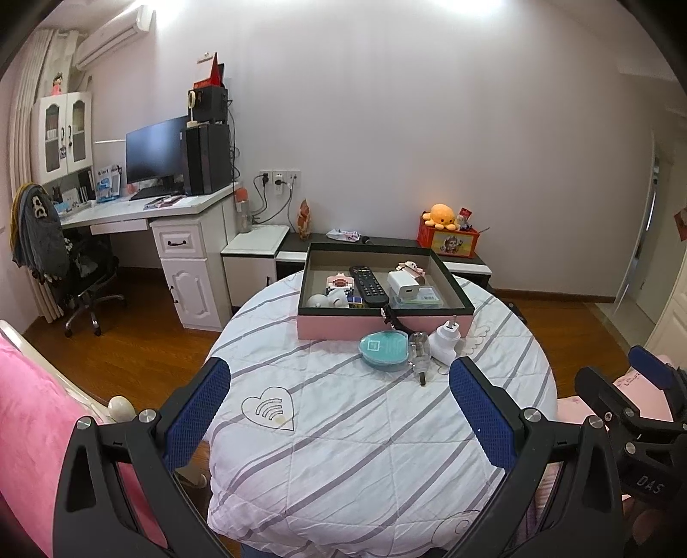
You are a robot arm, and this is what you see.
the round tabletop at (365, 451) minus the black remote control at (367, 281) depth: -10.6 in
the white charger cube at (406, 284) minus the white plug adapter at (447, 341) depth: 3.5 in
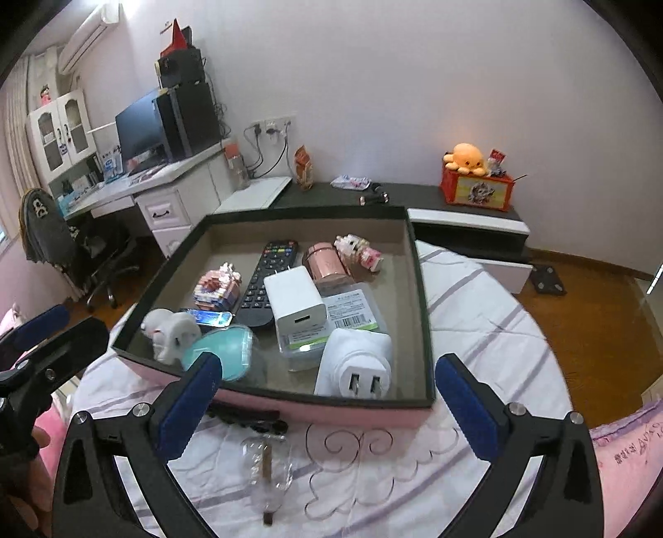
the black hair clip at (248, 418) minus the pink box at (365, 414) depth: 0.9 in
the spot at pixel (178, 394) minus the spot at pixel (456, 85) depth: -28.6 in
